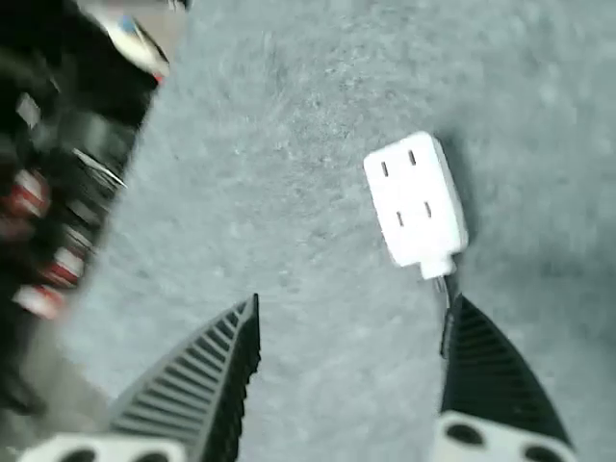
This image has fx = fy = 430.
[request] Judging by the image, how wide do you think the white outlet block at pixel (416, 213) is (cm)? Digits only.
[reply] 3.3
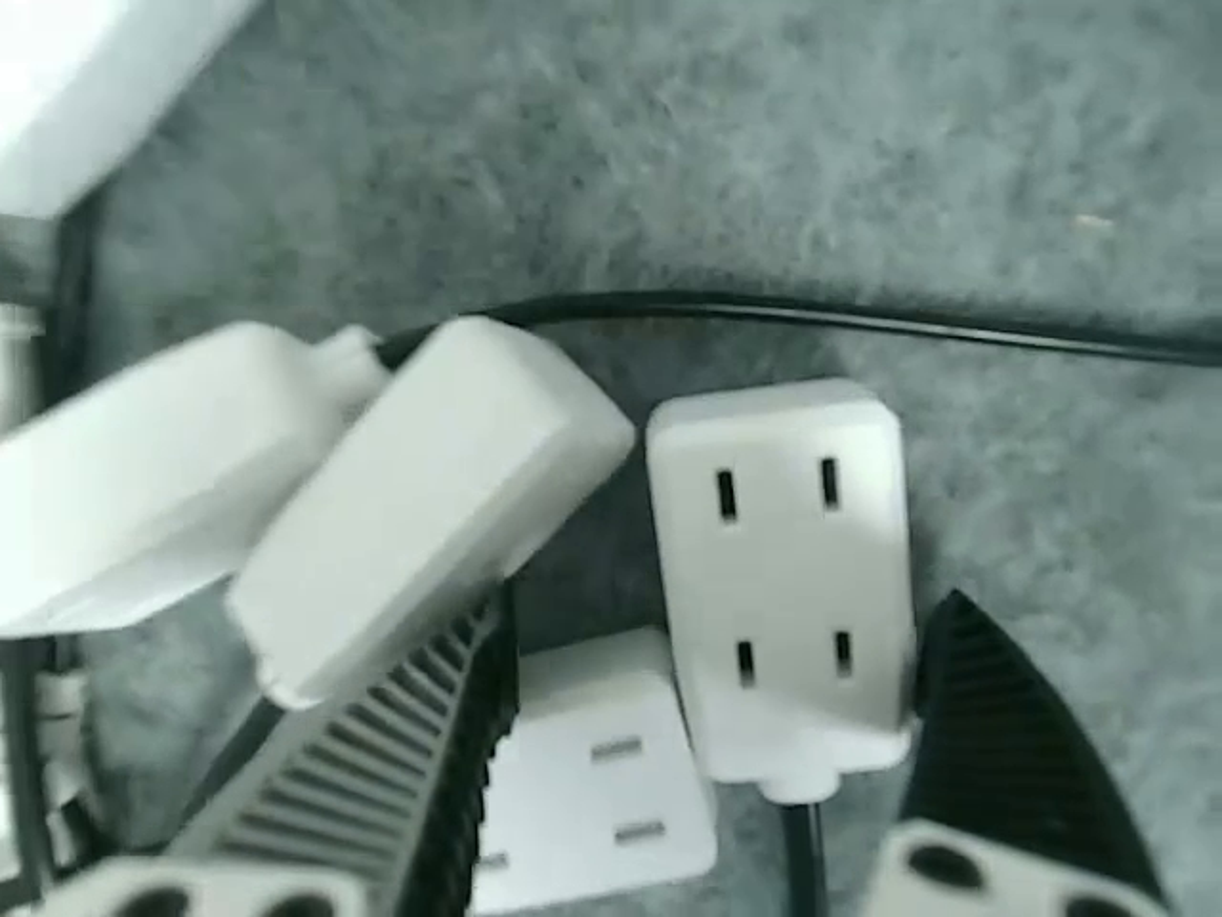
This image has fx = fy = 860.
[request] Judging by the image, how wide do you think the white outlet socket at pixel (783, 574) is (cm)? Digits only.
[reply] 3.0
